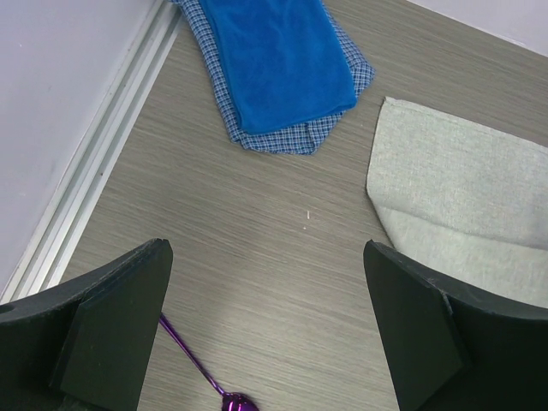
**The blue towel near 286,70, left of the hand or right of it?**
right

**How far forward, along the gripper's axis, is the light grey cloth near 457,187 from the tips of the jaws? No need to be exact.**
23 cm

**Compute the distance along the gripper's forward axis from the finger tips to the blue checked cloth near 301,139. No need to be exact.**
26 cm

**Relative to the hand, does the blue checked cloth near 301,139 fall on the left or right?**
right

